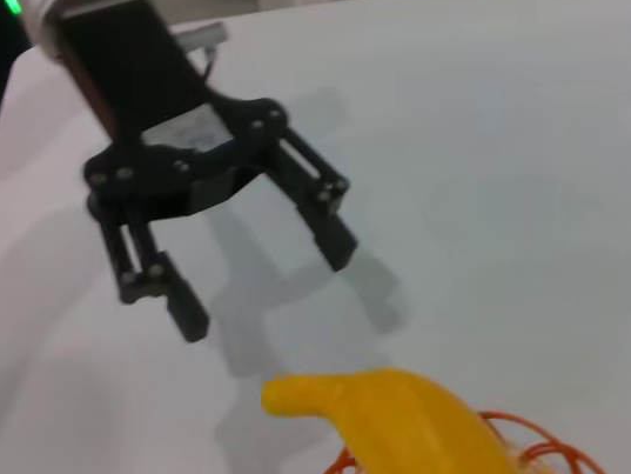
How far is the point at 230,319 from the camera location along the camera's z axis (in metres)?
0.386

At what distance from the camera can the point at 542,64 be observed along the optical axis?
531mm

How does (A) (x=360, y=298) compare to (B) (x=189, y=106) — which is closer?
(B) (x=189, y=106)

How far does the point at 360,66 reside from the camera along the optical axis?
0.552 metres

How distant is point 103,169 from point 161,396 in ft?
0.462

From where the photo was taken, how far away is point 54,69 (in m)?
0.588

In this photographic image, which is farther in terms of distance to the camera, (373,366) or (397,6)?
(397,6)

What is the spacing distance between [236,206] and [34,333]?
0.454 ft

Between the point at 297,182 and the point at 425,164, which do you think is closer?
the point at 297,182

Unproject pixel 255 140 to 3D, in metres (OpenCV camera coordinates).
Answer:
(-0.023, -0.037, 0.278)

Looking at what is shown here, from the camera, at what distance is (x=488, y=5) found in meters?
0.600

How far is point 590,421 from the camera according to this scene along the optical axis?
0.323 m

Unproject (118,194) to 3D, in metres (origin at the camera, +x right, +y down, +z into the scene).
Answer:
(-0.070, -0.015, 0.255)

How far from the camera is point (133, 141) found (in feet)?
0.882

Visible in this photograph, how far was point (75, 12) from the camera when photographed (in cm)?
30.0

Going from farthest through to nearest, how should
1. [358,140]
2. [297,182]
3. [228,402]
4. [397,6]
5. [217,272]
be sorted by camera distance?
[397,6], [358,140], [217,272], [228,402], [297,182]

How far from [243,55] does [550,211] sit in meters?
0.284

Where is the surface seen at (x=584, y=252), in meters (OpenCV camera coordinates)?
(0.150, 0.009, 0.396)

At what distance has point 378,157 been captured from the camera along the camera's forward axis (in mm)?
472

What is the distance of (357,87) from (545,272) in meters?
0.216

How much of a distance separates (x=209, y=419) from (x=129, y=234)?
0.411 feet

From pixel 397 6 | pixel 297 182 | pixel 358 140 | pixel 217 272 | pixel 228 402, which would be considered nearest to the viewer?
pixel 297 182

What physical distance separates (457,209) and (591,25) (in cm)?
24.0
